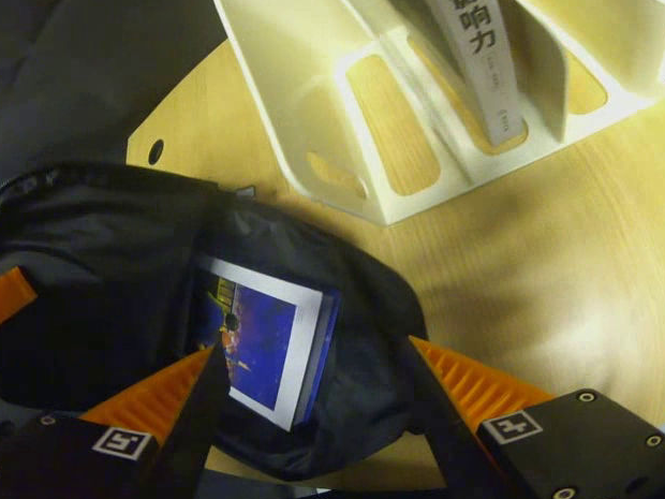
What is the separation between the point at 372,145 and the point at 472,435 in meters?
0.289

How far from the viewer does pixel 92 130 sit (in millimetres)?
506

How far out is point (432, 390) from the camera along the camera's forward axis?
0.106 metres

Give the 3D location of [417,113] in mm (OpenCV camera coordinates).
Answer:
(81, -138, 286)

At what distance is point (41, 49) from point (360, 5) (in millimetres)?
500

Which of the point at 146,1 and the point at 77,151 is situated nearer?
the point at 146,1

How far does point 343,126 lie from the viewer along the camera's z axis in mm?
310

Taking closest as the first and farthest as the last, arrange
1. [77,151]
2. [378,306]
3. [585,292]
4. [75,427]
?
1. [75,427]
2. [585,292]
3. [378,306]
4. [77,151]

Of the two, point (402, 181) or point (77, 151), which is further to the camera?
point (77, 151)

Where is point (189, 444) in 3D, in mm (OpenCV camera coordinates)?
(-42, 72, 86)

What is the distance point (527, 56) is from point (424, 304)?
0.687ft

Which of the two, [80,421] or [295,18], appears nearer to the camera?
[80,421]

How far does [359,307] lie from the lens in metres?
0.251

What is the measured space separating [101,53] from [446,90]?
53.7cm

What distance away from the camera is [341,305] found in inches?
10.06

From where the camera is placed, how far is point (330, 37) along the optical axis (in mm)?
295

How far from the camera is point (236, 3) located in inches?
8.40

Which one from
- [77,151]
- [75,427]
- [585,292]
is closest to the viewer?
[75,427]

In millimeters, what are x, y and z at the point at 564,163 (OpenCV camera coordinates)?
(170, -63, 201)

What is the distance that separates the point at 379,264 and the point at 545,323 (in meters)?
0.141

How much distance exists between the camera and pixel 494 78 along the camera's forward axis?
14.8 cm

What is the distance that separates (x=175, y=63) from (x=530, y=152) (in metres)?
0.588

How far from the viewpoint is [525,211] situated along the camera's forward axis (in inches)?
8.58
